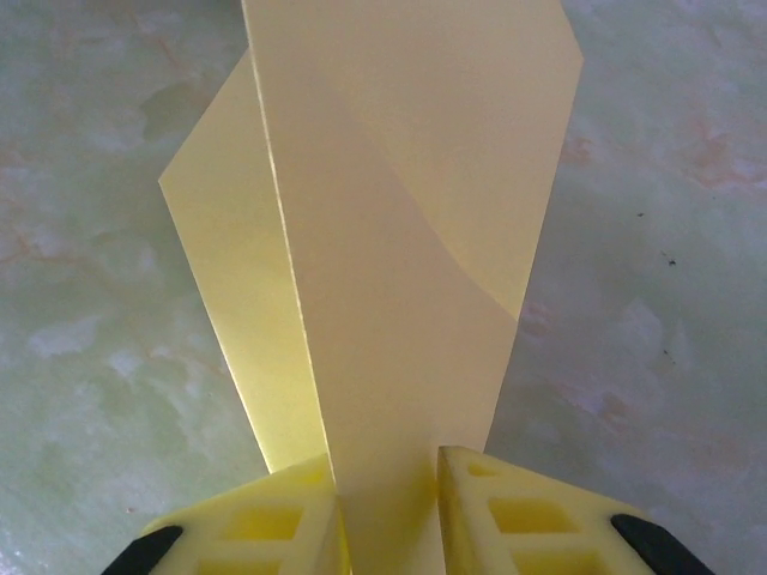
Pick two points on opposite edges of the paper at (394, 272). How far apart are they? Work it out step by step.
Actual size: about 9.2 cm
Endpoints: (174, 218), (520, 303)
Apparent size = sqrt((520 - 174)^2 + (303 - 218)^2) = 356 px
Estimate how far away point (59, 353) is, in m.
0.10
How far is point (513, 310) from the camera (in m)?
0.12
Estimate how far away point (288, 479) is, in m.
0.08
